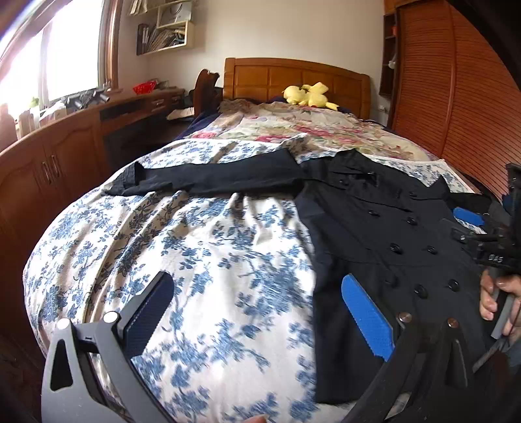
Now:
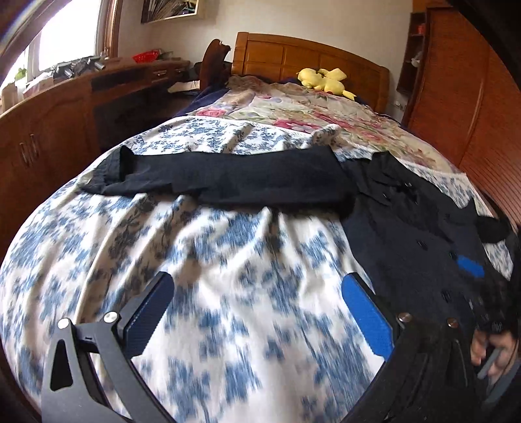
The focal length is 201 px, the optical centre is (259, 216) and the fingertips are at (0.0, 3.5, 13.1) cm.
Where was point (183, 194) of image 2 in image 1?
[180, 189]
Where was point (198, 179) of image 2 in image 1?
[189, 179]
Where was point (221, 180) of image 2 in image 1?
[206, 178]
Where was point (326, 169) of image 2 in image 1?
[285, 166]
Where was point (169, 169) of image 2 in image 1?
[170, 175]
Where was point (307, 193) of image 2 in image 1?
[266, 181]
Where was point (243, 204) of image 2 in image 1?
[220, 192]
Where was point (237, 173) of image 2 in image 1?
[218, 173]
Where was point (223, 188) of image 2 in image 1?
[207, 183]
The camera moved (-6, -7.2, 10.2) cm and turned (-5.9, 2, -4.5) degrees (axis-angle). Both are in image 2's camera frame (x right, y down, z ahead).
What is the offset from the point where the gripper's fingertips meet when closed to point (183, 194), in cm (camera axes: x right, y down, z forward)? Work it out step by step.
In image 1: (180, 189)
Lens distortion: small
Without the rotation = (180, 189) rotated by (5.9, -2, 4.5) degrees = (173, 160)
Shift in y = 160 - 194 = -34 px
Pixels from centre = 160 - 216 = -56 px
Depth = (focal length * move down - pixels from centre * move ahead) / shift = (201 * (-7.2) - (-56) * 10.2) / (-34) = (-1447.2 - (-571.2)) / (-34) = -876 / (-34) = 25.8 cm
Right of the camera ~ -10.4 cm
Down from the camera ~ -3.0 cm
From the fingertips = (right, down, depth) - fingertips = (-10.4, -3.0, 25.8) - (0.0, 3.5, 13.1) = (-10.4, -6.5, 12.7) cm
Between the fingers? no
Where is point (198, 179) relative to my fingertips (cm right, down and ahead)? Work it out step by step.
In image 1: (189, 179)
Lens distortion: too large to triangulate
Depth ~ 26.8 cm
Right of the camera ~ -8.6 cm
Down from the camera ~ -5.2 cm
From the fingertips = (right, down, depth) - fingertips = (-8.6, -5.2, 26.8) - (0.0, 3.5, 13.1) = (-8.6, -8.7, 13.7) cm
Between the fingers? no
